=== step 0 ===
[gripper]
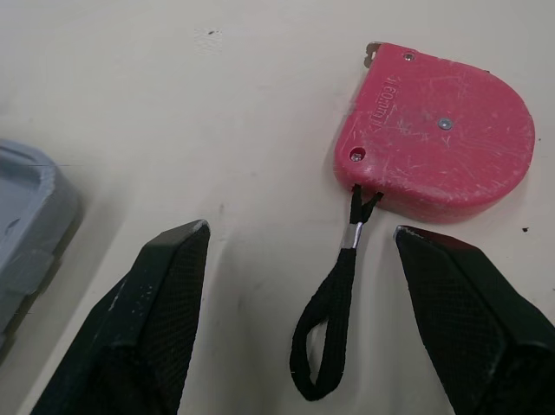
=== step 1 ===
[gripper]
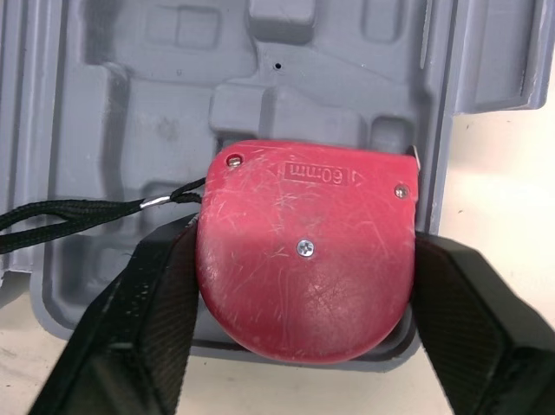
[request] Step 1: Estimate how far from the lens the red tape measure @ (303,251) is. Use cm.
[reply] 8.6 cm
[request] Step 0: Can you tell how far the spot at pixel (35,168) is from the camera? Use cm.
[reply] 10.5 cm
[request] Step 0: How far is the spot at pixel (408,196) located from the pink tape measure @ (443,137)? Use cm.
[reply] 2.4 cm
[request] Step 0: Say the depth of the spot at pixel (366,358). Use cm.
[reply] 9.6 cm
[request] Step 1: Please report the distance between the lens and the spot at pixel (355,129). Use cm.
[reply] 10.0 cm
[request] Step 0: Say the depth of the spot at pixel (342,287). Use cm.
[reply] 10.1 cm
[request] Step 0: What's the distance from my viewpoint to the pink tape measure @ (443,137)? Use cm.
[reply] 10.7 cm
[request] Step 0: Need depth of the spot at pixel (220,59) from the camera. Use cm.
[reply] 14.8 cm
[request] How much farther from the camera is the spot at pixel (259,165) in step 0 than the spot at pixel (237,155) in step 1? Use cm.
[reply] 3.2 cm
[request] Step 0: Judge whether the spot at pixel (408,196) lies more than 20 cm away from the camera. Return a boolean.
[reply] false
